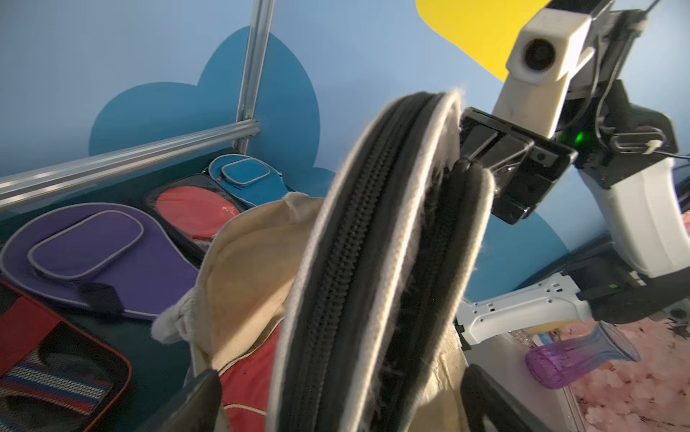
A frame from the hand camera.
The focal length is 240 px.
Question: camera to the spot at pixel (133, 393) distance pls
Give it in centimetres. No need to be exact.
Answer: 32

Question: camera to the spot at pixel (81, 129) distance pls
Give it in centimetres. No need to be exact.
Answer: 42

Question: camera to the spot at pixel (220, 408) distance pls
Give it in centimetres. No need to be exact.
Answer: 9

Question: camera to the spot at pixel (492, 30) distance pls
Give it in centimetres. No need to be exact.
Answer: 47

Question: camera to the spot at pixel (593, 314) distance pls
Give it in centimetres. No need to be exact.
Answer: 39

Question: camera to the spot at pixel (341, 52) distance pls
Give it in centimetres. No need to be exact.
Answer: 59

